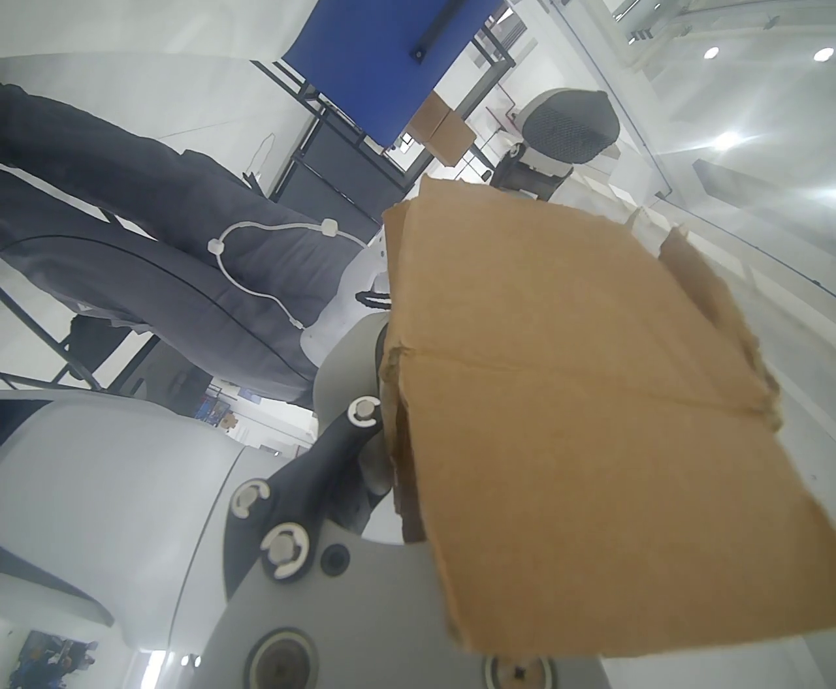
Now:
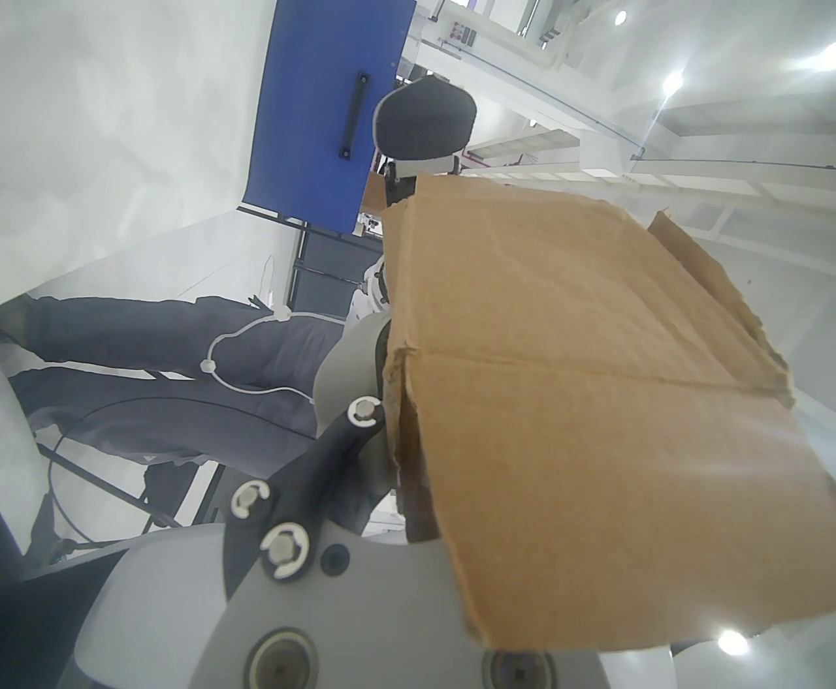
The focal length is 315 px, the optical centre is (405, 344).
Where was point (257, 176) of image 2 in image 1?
[309, 35]
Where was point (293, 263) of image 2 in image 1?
[293, 152]
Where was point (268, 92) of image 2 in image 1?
out of view
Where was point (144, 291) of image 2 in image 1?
[121, 118]
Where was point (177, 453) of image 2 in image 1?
[117, 314]
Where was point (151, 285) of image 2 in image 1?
[132, 114]
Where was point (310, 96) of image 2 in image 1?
out of view
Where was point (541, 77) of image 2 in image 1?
[615, 72]
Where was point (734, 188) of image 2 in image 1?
[727, 262]
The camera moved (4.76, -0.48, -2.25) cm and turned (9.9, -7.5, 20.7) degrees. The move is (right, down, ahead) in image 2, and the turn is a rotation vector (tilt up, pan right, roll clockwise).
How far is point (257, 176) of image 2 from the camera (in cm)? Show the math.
Match in image 1: (309, 35)
Lens distortion: too large to triangulate
Depth by eye ~ 52.5 cm
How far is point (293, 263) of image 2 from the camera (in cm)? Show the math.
Match in image 1: (293, 152)
Lens distortion: small
Without the rotation = (293, 152) rotated by (-9.9, 7.5, -20.7) degrees = (299, 263)
Parallax in x = 299 - 293 = 6 px, too small to triangulate
Depth by eye ~ 440.9 cm
